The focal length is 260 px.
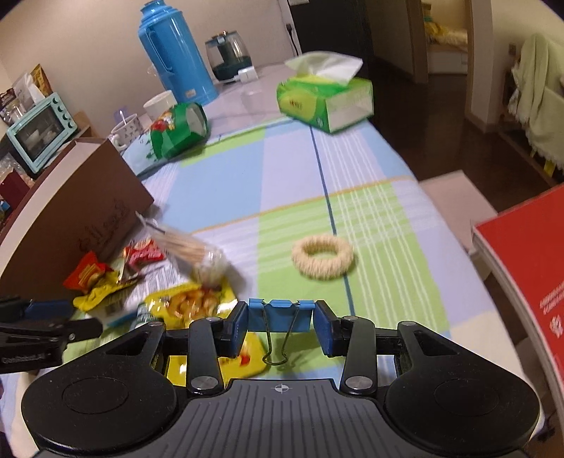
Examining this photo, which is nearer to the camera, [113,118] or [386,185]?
[386,185]

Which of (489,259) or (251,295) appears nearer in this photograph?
(251,295)

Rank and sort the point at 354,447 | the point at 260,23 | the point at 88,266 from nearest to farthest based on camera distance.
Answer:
the point at 354,447 → the point at 88,266 → the point at 260,23

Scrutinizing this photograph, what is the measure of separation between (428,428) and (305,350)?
0.498 ft

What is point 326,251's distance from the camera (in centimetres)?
23.0

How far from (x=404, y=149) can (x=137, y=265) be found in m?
1.591

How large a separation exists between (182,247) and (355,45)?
3.286 feet

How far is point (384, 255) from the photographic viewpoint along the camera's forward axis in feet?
0.703

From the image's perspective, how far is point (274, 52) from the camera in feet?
3.397

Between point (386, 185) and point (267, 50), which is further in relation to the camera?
point (267, 50)

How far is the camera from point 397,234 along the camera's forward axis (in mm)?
223

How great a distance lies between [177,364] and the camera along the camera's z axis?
18.1 cm

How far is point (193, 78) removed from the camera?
21.85 inches

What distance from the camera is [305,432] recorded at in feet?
0.138

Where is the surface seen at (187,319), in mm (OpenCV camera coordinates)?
(-76, 61, 197)

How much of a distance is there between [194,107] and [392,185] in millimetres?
395

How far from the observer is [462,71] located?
2051 millimetres

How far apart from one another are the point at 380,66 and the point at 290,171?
3.184 metres

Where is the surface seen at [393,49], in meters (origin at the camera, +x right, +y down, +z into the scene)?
(1.214, -2.111, 2.083)

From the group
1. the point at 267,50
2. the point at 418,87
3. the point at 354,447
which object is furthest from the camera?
the point at 418,87

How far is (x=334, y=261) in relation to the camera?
0.684 feet

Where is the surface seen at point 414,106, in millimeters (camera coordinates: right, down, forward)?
(1082, -1118, 1730)

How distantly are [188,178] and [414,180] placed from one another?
0.311m
